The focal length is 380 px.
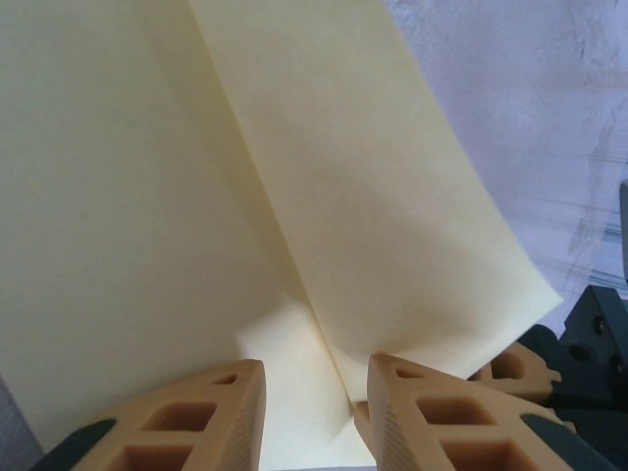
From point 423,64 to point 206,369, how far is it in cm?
11.2

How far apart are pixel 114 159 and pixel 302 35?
49mm

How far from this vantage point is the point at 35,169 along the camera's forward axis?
0.192 ft

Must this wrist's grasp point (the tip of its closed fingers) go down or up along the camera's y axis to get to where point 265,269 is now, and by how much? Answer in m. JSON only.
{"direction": "up", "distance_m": 0.025}

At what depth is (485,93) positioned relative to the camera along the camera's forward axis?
161mm

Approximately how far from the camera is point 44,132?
58 mm

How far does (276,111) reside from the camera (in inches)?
3.38

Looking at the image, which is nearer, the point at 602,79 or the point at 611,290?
the point at 611,290

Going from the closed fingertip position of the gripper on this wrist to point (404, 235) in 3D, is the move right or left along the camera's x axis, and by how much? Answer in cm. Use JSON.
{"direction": "right", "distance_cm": 2.6}

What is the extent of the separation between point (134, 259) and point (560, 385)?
12.6cm

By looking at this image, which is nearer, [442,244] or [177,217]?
[177,217]

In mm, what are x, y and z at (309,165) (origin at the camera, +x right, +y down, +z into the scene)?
(0, -17, 95)

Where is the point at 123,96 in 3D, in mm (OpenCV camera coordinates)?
(-32, -23, 64)

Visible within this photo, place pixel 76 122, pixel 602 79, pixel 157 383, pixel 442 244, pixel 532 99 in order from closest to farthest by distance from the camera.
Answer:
pixel 76 122 < pixel 157 383 < pixel 442 244 < pixel 532 99 < pixel 602 79

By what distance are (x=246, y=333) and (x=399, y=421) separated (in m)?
0.05

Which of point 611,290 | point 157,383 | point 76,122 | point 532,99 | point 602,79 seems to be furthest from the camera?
point 602,79

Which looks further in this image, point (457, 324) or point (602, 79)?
point (602, 79)

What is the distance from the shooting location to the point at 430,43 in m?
0.12

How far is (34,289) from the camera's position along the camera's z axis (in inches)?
2.45

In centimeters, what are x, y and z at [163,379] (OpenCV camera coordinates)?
(-3.2, 3.2, 8.4)

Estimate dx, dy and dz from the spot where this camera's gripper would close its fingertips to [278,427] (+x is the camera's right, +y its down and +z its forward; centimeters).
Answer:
(-1.1, 2.6, 2.4)

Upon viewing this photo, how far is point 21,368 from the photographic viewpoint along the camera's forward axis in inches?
2.51

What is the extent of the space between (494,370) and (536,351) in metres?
0.01

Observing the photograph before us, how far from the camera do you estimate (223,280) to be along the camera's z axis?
3.50 inches

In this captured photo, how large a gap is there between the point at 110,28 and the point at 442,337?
0.374 ft

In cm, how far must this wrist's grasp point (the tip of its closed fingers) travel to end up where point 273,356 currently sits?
1.8

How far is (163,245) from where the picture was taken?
3.00 inches
